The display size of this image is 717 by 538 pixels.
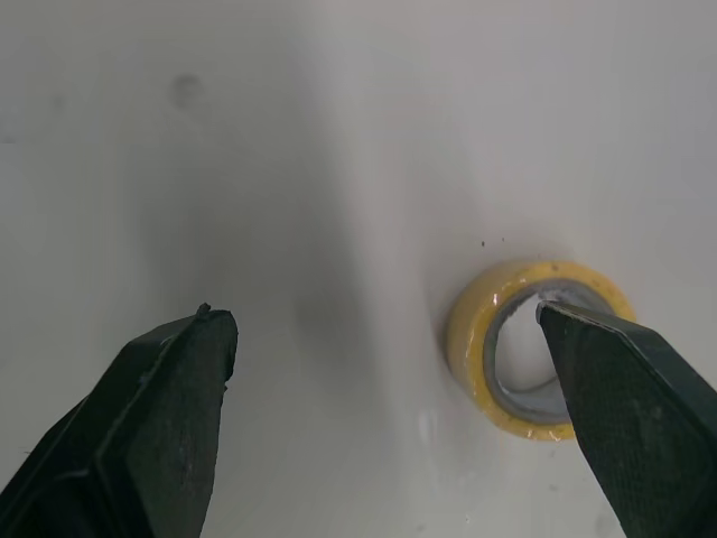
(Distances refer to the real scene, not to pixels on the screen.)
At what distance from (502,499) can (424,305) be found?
62 mm

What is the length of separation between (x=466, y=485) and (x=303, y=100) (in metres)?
0.12

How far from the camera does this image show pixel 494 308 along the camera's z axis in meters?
0.11

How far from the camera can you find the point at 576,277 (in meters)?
0.10

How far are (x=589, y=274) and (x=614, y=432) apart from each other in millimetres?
44

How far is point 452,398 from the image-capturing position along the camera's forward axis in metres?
0.12

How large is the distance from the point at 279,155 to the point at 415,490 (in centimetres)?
10.1

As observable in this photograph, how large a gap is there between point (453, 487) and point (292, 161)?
0.10 metres

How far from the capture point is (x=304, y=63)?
0.365 feet

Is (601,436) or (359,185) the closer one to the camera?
(601,436)

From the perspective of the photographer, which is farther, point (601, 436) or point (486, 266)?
point (486, 266)

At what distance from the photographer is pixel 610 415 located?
73 millimetres

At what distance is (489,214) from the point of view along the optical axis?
4.75 inches

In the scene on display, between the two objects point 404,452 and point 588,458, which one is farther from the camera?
point 404,452

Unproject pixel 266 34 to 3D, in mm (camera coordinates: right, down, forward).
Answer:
(-23, -60, 110)

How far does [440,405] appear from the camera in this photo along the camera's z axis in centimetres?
12.4

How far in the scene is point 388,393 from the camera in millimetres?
122

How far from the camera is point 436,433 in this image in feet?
0.41

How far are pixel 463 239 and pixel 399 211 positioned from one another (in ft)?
0.06

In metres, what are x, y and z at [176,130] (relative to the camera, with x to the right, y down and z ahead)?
(-0.045, -0.035, 0.109)

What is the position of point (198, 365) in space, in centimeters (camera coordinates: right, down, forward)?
(-2.8, 1.7, 7.7)
